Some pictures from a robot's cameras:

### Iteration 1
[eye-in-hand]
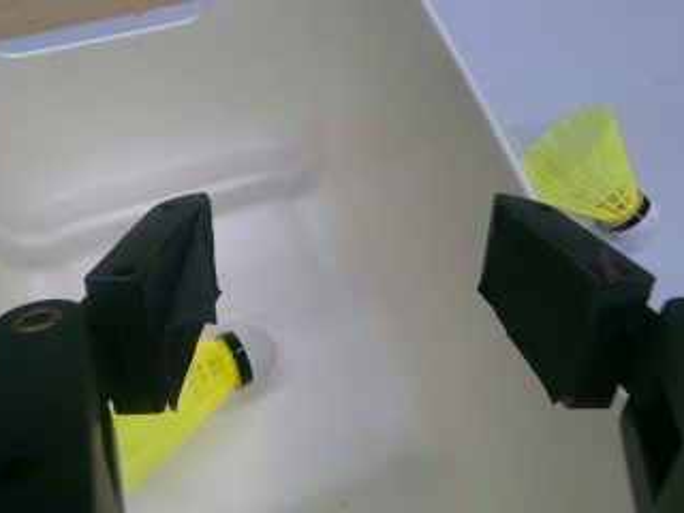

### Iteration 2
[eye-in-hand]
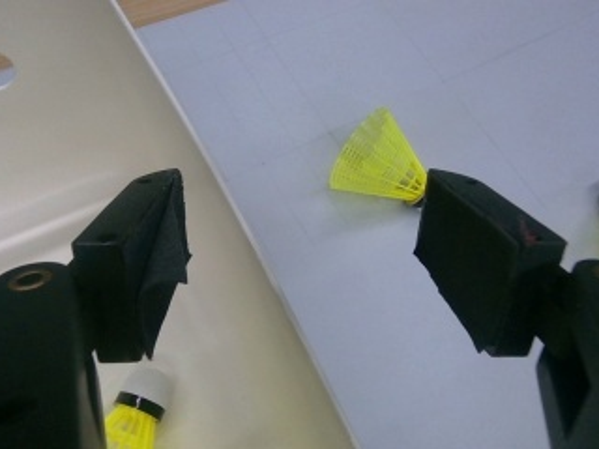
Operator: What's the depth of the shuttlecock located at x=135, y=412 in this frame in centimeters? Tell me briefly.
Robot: 20.5 cm.
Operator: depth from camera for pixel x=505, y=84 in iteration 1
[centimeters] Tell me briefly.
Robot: Estimated at 31.2 cm.
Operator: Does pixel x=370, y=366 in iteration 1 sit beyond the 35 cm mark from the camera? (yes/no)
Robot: no
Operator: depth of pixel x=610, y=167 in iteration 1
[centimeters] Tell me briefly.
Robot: Roughly 24.7 cm from the viewpoint.
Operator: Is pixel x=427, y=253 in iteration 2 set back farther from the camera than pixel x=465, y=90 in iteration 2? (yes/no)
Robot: no
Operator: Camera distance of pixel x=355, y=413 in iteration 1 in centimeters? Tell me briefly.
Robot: Somewhere near 23.4 cm.
